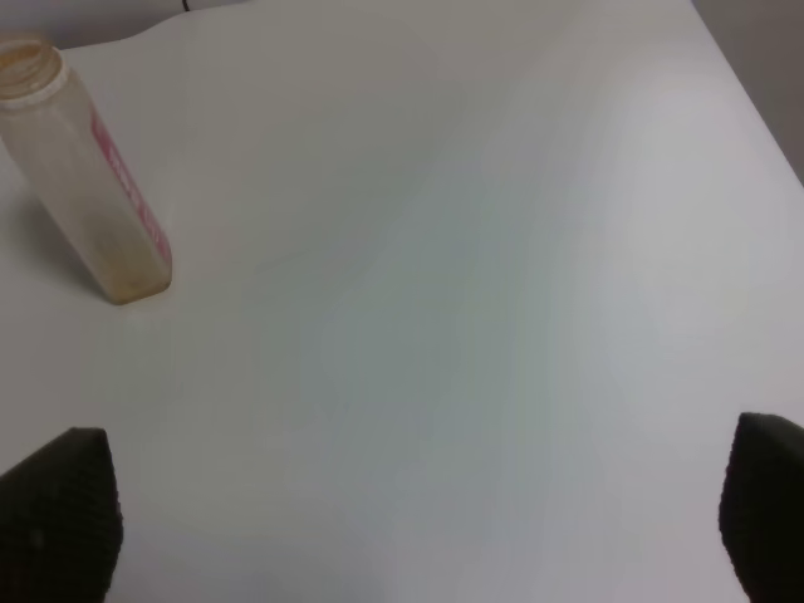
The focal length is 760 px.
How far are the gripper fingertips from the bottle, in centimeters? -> 29 centimeters from the fingertips.
